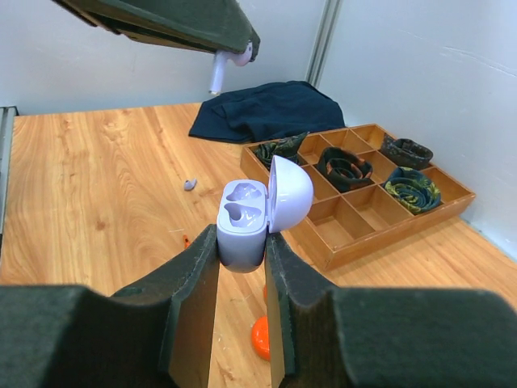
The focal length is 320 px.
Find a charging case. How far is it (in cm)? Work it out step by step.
Position in the image: (254, 210)
Endpoints: (218, 250), (298, 166)
Size in pixels = √((298 - 218)² + (250 - 166)²) = 116 px
Actual size ≈ 4.7 cm
Depth = focal length · actual size / size in pixels = 320 · 4.7 / 116 = 13.0 cm
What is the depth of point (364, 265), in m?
0.459
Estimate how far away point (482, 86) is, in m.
0.535
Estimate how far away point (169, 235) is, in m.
0.446
